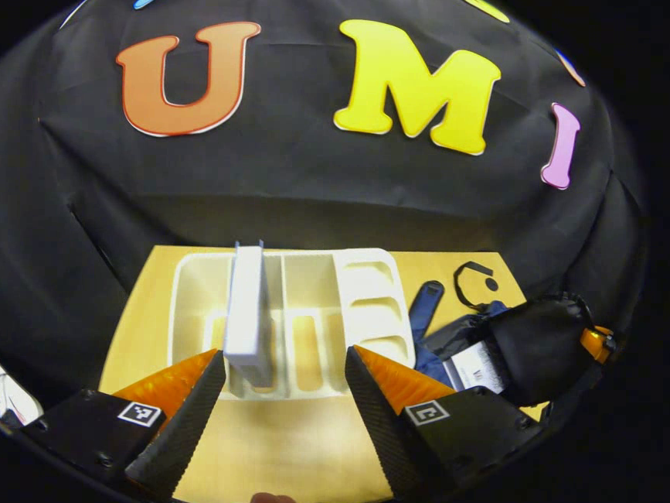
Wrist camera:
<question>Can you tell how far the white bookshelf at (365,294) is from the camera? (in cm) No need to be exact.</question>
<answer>33</answer>
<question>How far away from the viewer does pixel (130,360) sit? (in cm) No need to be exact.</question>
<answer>29</answer>
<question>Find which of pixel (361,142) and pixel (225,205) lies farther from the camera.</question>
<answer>pixel (225,205)</answer>
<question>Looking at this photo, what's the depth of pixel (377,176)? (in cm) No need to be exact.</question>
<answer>48</answer>
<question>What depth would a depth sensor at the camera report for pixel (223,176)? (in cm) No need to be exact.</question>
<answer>43</answer>
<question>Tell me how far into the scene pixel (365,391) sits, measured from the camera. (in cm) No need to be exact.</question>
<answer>11</answer>
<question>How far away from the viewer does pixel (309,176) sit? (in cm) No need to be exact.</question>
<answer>46</answer>
